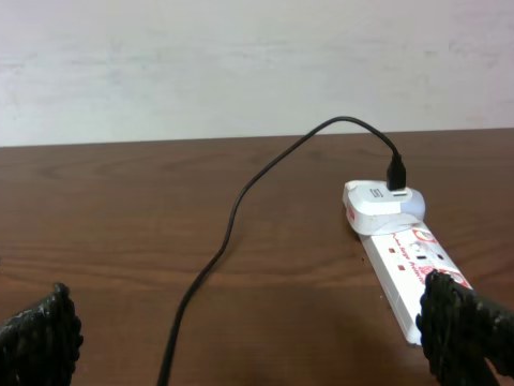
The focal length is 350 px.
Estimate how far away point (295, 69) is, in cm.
56.1
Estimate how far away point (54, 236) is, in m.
0.402
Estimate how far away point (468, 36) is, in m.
0.528
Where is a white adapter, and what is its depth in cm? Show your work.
Pixel: (384, 212)
Edges: (374, 268), (433, 238)
Size in the image = sqrt((433 - 374)^2 + (268 - 238)^2) = 66 px
Actual size ≈ 6.3 cm
Distance = focal length * actual size / size in the image = 350 * 6.3 / 66 = 33.4 cm
